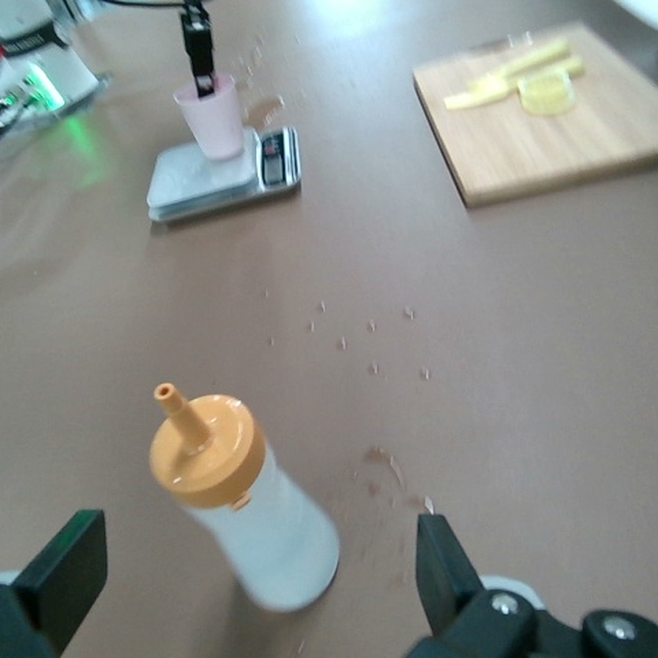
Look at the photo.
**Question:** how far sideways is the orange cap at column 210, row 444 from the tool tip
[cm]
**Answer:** Left 3.0 centimeters.

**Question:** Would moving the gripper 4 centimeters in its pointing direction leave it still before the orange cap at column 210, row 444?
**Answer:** Yep.

